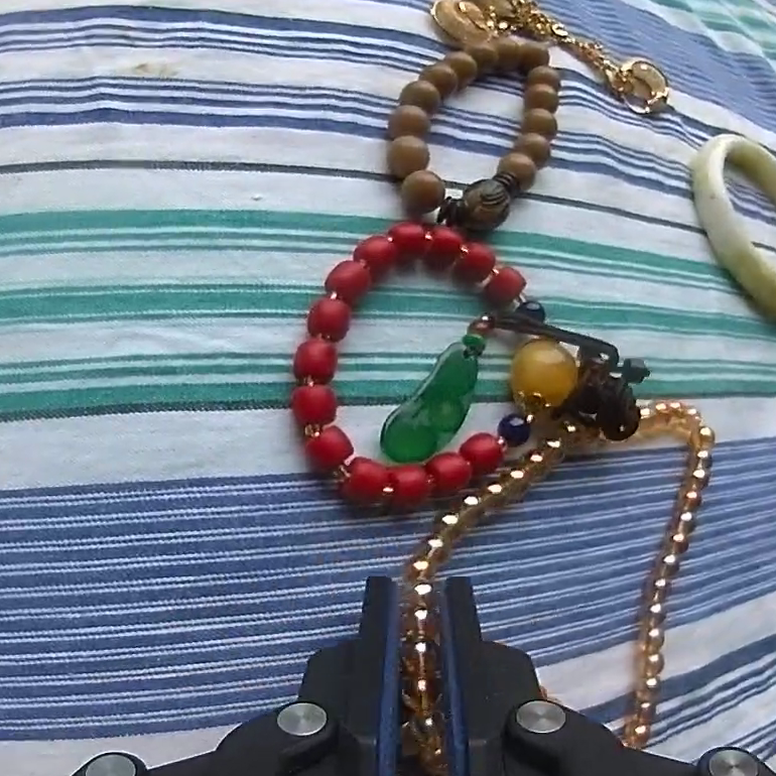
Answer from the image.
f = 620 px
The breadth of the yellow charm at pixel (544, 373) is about 1.7 cm.
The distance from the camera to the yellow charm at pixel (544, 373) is 14.4 cm.
